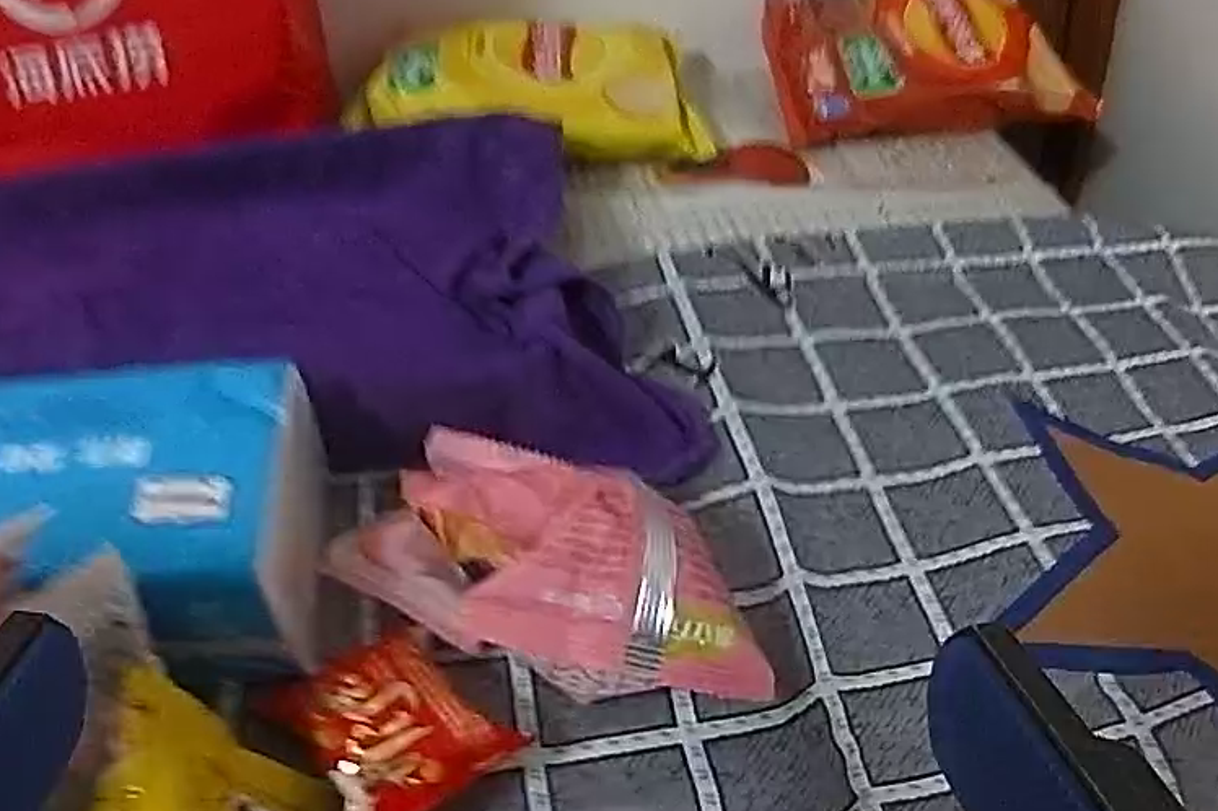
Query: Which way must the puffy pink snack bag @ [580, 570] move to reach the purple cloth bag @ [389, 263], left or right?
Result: left
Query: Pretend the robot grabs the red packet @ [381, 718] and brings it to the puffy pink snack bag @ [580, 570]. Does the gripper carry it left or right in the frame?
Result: right
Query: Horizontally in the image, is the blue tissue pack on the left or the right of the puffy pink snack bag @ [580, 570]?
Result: left
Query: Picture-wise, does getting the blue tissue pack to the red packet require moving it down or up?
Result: down
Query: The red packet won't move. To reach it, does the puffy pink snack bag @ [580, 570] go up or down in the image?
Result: down
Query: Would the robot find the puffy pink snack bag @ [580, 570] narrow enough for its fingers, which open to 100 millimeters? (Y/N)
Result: Y
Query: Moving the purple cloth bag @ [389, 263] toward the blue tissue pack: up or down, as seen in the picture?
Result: down
